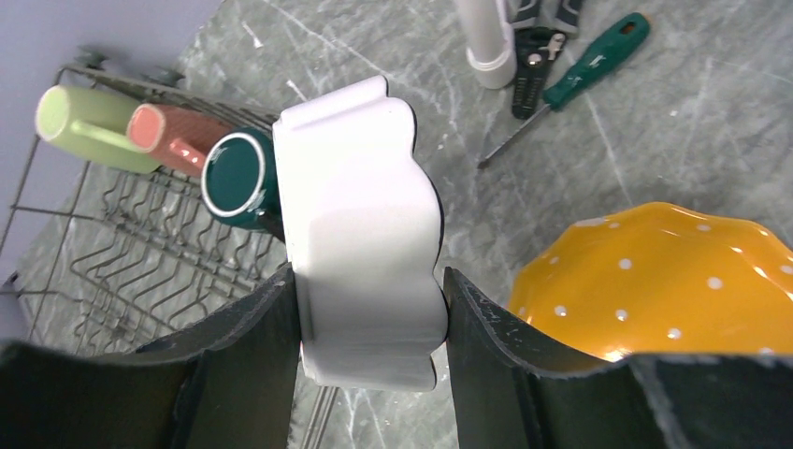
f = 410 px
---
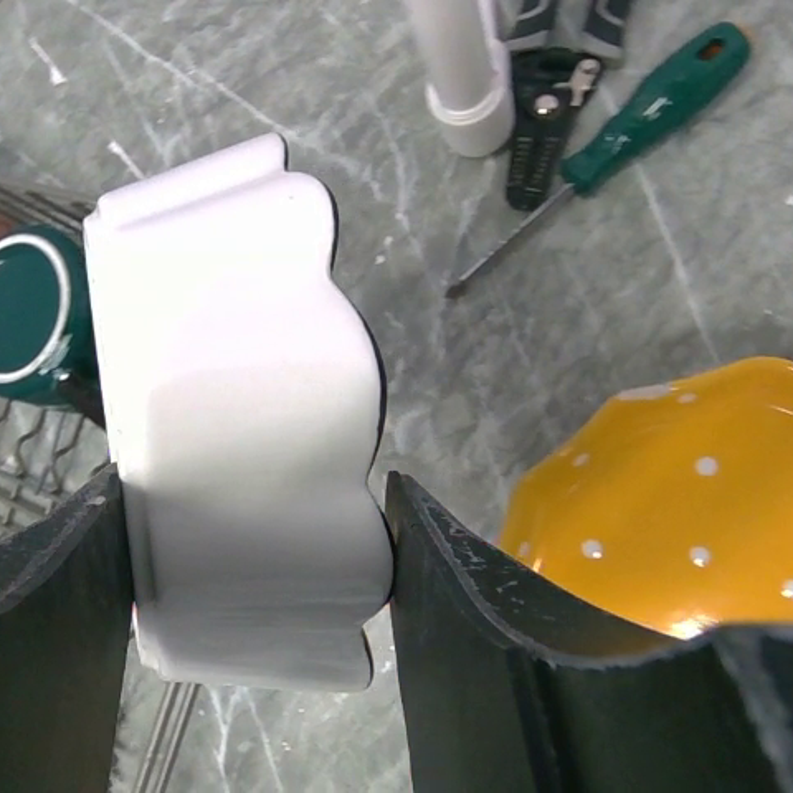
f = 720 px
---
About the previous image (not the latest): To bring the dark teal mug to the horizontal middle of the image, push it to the right.
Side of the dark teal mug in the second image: left.
